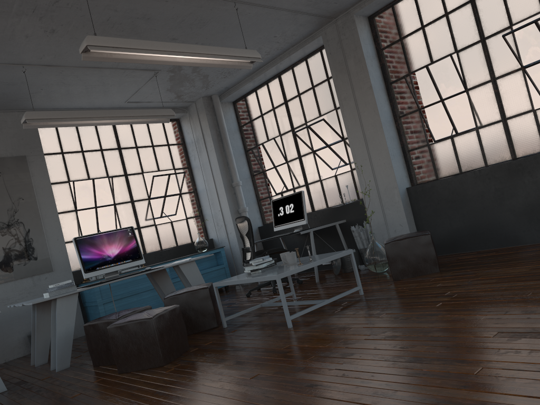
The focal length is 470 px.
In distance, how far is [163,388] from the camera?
2980mm

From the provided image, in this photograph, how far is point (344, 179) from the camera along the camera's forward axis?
6809 mm

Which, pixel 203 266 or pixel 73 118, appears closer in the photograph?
pixel 73 118

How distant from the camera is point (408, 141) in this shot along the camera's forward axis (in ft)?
19.5

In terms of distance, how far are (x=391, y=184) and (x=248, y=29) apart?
261 cm

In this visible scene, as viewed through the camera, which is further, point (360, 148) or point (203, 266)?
point (203, 266)

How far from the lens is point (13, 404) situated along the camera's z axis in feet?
11.6

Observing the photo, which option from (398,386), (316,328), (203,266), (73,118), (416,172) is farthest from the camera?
(203,266)

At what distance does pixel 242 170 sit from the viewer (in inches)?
323

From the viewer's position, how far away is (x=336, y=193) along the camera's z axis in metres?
6.96

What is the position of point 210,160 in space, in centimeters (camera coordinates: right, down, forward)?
(-103, -95, 804)

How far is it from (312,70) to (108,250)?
3873 mm

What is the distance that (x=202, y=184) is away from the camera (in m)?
8.34

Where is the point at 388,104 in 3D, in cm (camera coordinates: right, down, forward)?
(152, -143, 599)

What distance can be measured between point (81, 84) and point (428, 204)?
4.71 m

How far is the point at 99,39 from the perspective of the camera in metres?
3.81

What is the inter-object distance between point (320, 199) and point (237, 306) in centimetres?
233

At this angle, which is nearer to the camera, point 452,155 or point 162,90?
point 452,155

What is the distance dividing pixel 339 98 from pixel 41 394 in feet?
15.6

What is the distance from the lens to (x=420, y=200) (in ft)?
19.0

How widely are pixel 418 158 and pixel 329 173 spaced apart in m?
32.3

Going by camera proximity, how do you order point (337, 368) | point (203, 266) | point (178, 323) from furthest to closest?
point (203, 266) > point (178, 323) > point (337, 368)

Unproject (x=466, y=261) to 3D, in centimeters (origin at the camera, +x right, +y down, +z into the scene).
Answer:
(203, 48, 481)
